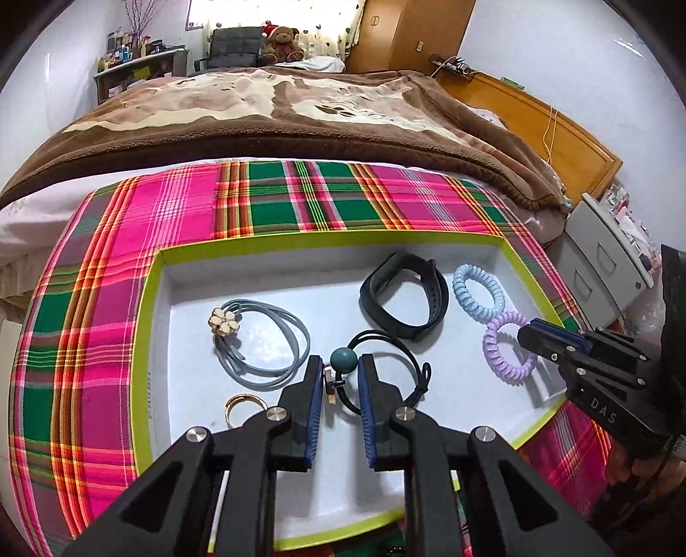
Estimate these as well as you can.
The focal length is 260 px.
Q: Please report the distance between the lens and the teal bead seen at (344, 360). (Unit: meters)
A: It's roughly 0.124 meters from the lens.
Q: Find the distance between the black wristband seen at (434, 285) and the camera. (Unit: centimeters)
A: Looks like 17.4 centimeters.
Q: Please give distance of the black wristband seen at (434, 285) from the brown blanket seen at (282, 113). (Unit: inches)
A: Looks like 23.5 inches.
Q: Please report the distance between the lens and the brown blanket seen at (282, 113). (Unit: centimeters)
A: 52.3 centimeters.
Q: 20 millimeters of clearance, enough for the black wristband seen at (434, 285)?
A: No
